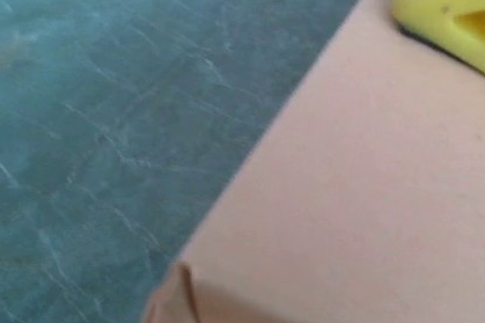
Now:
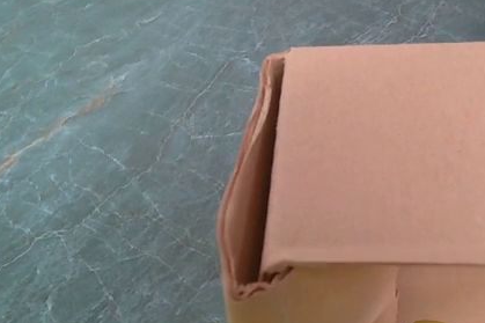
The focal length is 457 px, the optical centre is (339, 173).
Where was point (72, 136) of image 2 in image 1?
out of view
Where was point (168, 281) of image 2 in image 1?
out of view
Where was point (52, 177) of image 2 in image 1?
out of view
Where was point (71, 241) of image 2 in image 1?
out of view
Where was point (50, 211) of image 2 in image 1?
out of view
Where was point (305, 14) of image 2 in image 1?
[287, 21]
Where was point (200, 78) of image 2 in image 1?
[145, 72]
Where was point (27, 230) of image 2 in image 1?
out of view
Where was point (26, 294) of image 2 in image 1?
out of view
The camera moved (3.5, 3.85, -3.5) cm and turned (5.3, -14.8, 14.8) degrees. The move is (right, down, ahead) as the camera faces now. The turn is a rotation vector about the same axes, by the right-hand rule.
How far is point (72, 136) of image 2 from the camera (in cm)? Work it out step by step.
Match in image 1: out of view, so can't triangulate
Depth ≈ 19.9 cm
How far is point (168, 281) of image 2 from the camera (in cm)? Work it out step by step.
Match in image 1: out of view, so can't triangulate
Depth ≈ 15.5 cm
